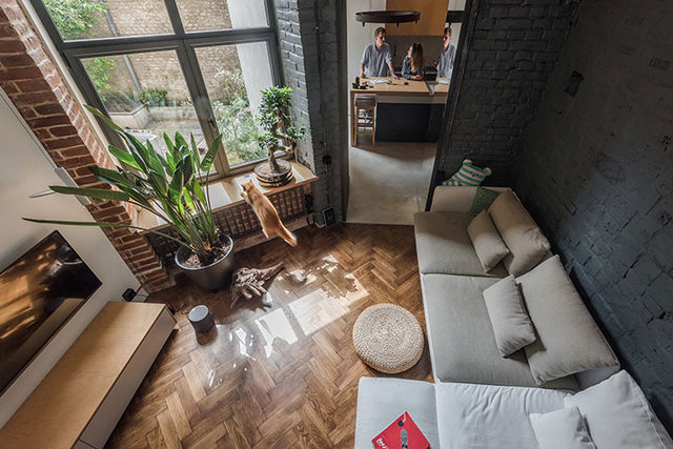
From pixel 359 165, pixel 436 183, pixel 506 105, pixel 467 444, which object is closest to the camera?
pixel 467 444

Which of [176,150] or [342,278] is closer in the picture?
[176,150]

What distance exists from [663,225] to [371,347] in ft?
6.09

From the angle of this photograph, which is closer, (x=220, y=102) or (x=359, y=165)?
(x=220, y=102)

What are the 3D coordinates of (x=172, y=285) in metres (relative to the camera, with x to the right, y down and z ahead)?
(-1.67, 0.62, 2.89)

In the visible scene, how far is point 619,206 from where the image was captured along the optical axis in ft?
5.79

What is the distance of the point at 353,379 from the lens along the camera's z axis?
84.4 inches

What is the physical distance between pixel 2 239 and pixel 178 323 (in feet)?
4.30

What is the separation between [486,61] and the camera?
2.44 meters

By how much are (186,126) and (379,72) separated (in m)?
3.56

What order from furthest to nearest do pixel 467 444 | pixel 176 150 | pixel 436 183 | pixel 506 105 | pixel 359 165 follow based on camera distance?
pixel 359 165 → pixel 436 183 → pixel 506 105 → pixel 176 150 → pixel 467 444

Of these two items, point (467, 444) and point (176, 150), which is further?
point (176, 150)

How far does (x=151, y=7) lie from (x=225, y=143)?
1.23 m

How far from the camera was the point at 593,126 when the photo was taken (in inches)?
78.8

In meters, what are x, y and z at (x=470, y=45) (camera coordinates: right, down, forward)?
(1.12, -1.50, 2.38)

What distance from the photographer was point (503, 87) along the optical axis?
2549 millimetres

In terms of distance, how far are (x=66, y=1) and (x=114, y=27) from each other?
283mm

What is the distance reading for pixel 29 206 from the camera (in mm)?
1828

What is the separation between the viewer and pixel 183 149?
2.19 m

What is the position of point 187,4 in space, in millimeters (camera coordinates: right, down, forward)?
(-1262, -1865, 2402)

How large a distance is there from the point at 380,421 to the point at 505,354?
35.9 inches

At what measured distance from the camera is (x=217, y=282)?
2.70m

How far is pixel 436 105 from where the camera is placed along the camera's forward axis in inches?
190
